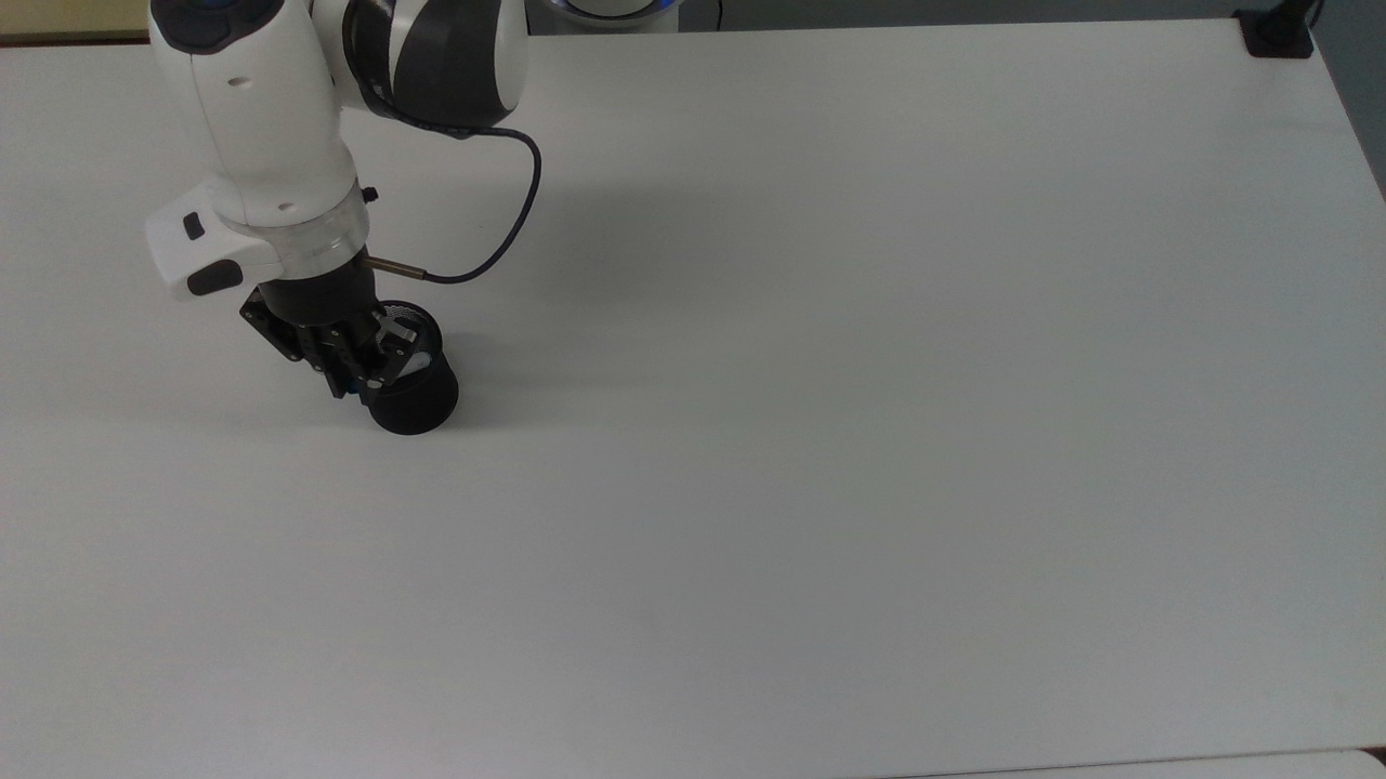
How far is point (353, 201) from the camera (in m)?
0.598
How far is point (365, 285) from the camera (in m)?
0.659
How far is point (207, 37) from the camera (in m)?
0.478
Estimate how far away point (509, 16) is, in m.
0.570
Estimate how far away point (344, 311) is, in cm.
65.5
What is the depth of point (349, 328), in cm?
68.9
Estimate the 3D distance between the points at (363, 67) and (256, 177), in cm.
9.1
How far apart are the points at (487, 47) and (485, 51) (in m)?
0.003
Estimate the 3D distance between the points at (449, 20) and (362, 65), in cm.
6.0
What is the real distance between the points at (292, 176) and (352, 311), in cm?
13.1
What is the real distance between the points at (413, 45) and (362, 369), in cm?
26.8
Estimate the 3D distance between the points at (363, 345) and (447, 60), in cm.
25.6
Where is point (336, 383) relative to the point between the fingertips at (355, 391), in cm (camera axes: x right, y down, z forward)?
-1.0, -0.6, -1.5
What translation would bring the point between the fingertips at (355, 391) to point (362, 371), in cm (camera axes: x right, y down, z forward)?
2.2, -1.5, -5.0
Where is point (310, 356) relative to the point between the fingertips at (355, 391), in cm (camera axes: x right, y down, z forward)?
-1.7, -2.6, -5.0
